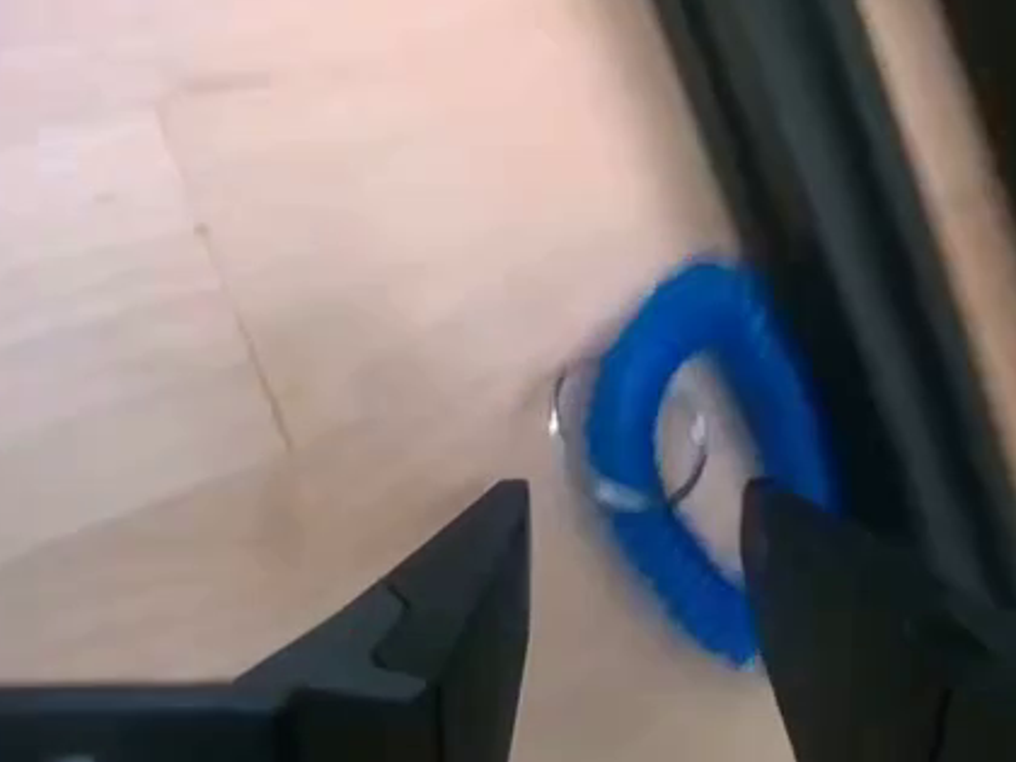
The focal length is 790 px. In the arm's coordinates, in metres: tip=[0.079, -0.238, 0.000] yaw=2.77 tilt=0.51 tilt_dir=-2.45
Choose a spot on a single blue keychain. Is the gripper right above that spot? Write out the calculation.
Single blue keychain: at (739, 412)
Where the gripper would land: (656, 522)
Offset right in the picture ≈ 0.013 m
Offset up in the picture ≈ 0.016 m
Picture right, in the arm's axes = (cos(yaw), sin(yaw)) = (cos(2.77), sin(2.77)) = (-0.932, 0.363)
Picture up, in the arm's axes = (-sin(yaw), cos(yaw)) = (-0.363, -0.932)
Move = offset right × picture right + offset up × picture up = 0.013 × (-0.932, 0.363) + 0.016 × (-0.363, -0.932) = (-0.018, -0.010) m
Target = tip + move = (0.079, -0.238) + (-0.018, -0.010) = (0.061, -0.248) m
Length of the move = √((-0.018)² + (-0.010)²) = 0.021 m
Lined up (within 0.02 m)? 0.021 ≥ 0.02, so no
